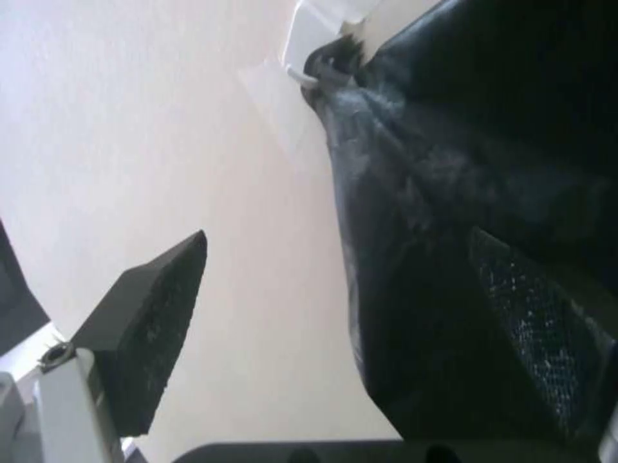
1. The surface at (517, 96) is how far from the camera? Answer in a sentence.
The depth of the surface at (517, 96) is 172 millimetres.
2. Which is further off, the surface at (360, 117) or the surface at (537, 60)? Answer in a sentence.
When the surface at (360, 117) and the surface at (537, 60) are compared by camera distance, the farther is the surface at (360, 117).
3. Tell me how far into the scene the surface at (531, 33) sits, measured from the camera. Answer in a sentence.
The estimated depth of the surface at (531, 33) from the camera is 160 millimetres.
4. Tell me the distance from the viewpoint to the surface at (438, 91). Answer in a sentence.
Along the camera's viewing axis, the surface at (438, 91) is 189 millimetres out.
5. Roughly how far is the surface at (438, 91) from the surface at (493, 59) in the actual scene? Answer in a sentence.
From the surface at (438, 91) to the surface at (493, 59) it is 30 millimetres.
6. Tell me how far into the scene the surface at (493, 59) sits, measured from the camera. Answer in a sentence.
The scene depth at the surface at (493, 59) is 170 millimetres.
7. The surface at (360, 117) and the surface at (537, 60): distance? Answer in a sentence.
A string stretched from the surface at (360, 117) to the surface at (537, 60) would measure 98 millimetres.
